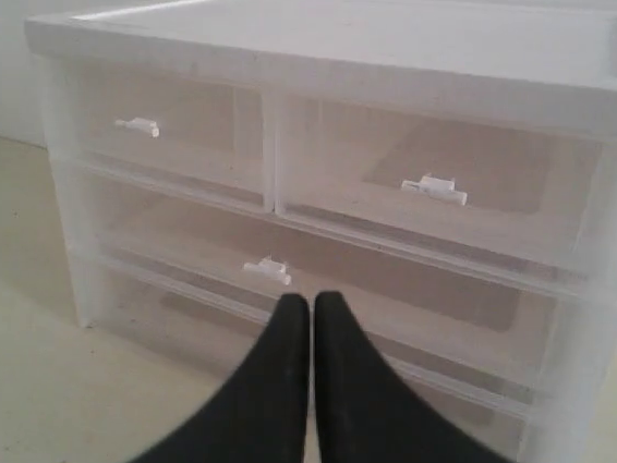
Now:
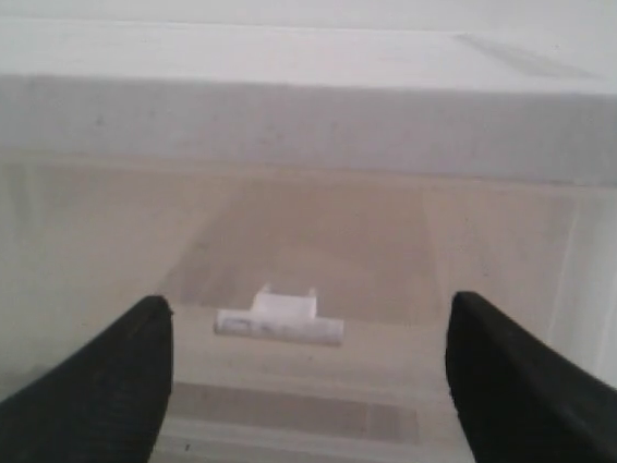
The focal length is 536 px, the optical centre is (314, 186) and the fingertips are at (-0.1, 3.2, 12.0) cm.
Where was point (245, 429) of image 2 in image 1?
[409, 247]
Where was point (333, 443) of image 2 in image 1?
[453, 260]
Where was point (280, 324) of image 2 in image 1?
[433, 189]
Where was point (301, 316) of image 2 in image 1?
[445, 188]
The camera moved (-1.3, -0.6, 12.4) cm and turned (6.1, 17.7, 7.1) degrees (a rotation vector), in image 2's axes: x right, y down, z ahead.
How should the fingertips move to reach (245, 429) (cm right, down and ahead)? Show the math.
Same point in image 1: (409, 247)
Lens distortion: small
With the camera's turn undone = (409, 247) rotated by (-6.1, -17.7, -7.1) degrees = (253, 303)
Parallax in y = 303 - 429 = -126 px
Pixels from centre = 303 - 186 = 117 px
Depth = (focal length × move down - pixels from centre × move ahead) / parallax = (536 × (-0.6) - 117 × 12.4) / (-126) = (-321.6 - 1450.8) / (-126) = -1772.4 / (-126) = 14.1 cm
Right of the camera = (x - centre x) × depth / focal length = (245 - 314) × 14.1 / 536 = -1.8 cm
Down from the camera = (y - centre y) × depth / focal length = (429 - 186) × 14.1 / 536 = 6.4 cm
From the fingertips = (right, down, depth) - fingertips = (-1.8, 6.4, 14.1) - (-0.1, 3.2, 12.0) = (-1.7, 3.2, 2.1) cm
Would closing now pinch that exact spot? no
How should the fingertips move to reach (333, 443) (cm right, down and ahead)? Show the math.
Same point in image 1: (453, 260)
Lens distortion: small
With the camera's turn undone = (453, 260) rotated by (-6.1, -17.7, -7.1) degrees = (297, 309)
Parallax in y = 309 - 443 = -134 px
Pixels from centre = 309 - 186 = 123 px
Depth = (focal length × move down - pixels from centre × move ahead) / parallax = (536 × (-0.6) - 123 × 12.4) / (-134) = (-321.6 - 1525.2) / (-134) = -1846.8 / (-134) = 13.8 cm
Right of the camera = (x - centre x) × depth / focal length = (333 - 314) × 13.8 / 536 = 0.5 cm
Down from the camera = (y - centre y) × depth / focal length = (443 - 186) × 13.8 / 536 = 6.6 cm
From the fingertips = (right, down, depth) - fingertips = (0.5, 6.6, 13.8) - (-0.1, 3.2, 12.0) = (0.6, 3.4, 1.8) cm
Would closing now pinch that exact spot? no
